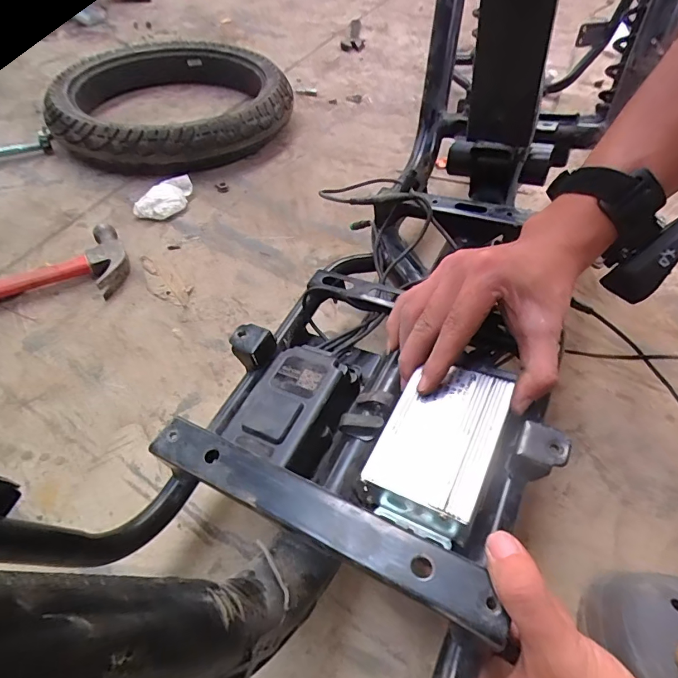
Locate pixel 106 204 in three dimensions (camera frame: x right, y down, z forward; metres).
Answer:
(-0.307, -0.178, 0.582)

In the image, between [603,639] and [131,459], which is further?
[131,459]

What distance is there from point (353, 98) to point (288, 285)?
0.54 metres

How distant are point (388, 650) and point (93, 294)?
0.44m

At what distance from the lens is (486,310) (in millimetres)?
272

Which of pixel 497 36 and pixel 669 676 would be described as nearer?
pixel 669 676

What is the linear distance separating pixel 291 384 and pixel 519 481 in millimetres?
161

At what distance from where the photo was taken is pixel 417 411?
0.29 meters

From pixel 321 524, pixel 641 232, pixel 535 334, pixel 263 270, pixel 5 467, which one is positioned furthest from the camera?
pixel 263 270

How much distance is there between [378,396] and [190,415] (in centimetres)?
18.4

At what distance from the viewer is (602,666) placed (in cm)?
18.7

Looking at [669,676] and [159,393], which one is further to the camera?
[159,393]

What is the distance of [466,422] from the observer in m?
0.27

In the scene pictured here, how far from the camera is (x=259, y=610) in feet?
0.67

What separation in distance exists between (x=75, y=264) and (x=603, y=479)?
557 mm

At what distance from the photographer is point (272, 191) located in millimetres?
631

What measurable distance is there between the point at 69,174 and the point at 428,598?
0.69m

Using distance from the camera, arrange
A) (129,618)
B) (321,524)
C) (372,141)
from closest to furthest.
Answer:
1. (129,618)
2. (321,524)
3. (372,141)

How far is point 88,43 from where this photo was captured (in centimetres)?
92.5

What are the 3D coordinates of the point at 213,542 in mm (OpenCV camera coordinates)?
(-94, 152, 328)

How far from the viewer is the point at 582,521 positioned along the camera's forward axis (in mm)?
349

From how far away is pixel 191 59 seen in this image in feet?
2.60

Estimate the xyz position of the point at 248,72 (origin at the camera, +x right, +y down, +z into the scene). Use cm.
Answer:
(-15.9, -46.9, 77.3)
